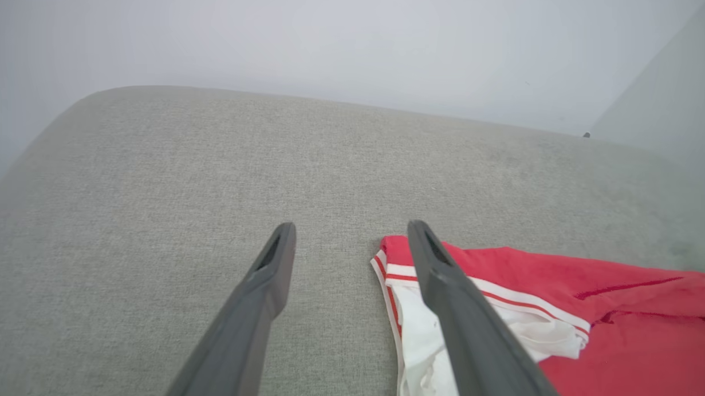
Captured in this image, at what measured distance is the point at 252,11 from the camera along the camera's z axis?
0.424 meters

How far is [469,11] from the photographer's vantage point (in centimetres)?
45.4

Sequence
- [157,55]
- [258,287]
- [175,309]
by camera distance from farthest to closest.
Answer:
[157,55]
[175,309]
[258,287]

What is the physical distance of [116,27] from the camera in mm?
417

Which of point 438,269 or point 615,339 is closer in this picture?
point 438,269

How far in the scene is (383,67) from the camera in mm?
517

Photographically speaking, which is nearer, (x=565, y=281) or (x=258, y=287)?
(x=258, y=287)

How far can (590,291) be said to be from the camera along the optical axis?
245 mm

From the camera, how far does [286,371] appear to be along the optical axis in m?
0.191

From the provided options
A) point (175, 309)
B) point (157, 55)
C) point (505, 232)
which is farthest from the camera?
point (157, 55)

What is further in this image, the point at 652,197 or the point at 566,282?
the point at 652,197

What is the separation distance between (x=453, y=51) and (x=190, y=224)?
1.679 feet

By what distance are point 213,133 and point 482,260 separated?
31.8cm

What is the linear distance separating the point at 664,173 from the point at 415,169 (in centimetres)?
50.5

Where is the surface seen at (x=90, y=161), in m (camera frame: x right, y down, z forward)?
(-0.273, -0.038, 0.285)

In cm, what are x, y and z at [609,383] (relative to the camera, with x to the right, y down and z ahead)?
(19.8, 14.4, 20.8)

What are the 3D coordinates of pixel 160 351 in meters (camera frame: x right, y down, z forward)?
(-0.126, 0.101, 0.186)

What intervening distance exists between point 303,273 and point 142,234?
14.0 cm

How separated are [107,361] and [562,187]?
0.481m

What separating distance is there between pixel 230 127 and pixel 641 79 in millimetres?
857

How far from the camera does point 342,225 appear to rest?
0.264m

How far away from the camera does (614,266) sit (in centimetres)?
26.1

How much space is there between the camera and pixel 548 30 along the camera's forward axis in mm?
490
